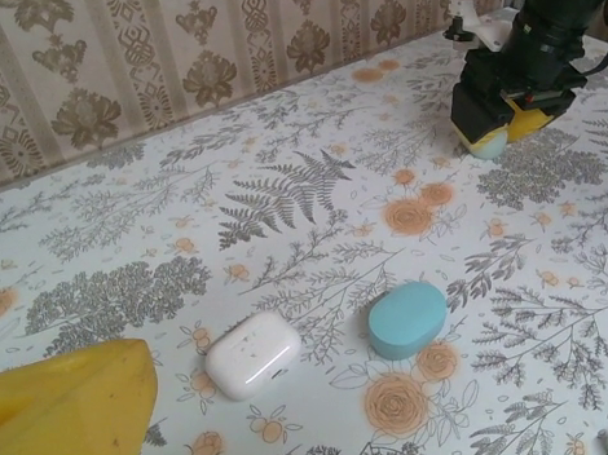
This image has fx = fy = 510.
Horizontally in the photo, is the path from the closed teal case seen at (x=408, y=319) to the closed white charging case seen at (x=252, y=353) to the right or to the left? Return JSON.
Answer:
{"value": "left"}
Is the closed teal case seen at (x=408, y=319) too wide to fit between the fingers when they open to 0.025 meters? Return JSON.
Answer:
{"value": true}
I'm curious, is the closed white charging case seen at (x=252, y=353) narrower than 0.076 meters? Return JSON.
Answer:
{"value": true}
